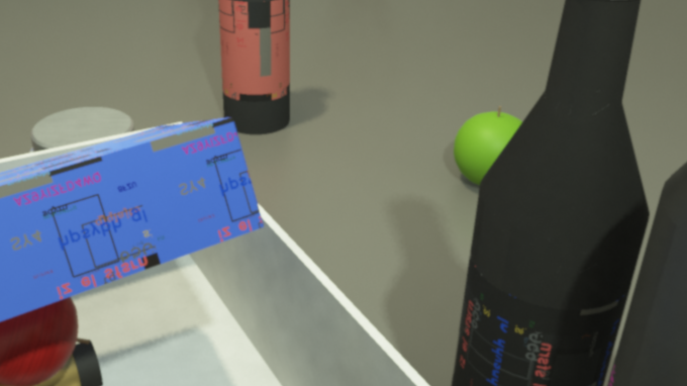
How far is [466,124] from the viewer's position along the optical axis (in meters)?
0.722

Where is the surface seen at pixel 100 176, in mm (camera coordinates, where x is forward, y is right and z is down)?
(321, -107, -7)

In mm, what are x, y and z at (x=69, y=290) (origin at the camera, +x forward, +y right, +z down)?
(319, -119, 42)

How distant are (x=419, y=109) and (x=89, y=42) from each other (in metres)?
0.510

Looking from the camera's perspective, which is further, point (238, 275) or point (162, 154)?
point (238, 275)

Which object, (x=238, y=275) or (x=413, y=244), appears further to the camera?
(x=413, y=244)

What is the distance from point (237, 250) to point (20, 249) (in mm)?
207

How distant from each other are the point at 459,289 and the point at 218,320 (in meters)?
0.190

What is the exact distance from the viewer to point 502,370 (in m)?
0.368

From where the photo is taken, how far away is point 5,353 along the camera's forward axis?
37.7cm

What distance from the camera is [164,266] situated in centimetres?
60.0

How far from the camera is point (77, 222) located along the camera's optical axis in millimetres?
318

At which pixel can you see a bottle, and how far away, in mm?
(560,216), 322 mm

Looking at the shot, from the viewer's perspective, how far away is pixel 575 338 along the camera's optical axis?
34.9 cm

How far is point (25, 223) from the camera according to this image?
30.9 cm

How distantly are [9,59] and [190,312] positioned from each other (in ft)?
2.075

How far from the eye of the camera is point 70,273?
31.8 centimetres
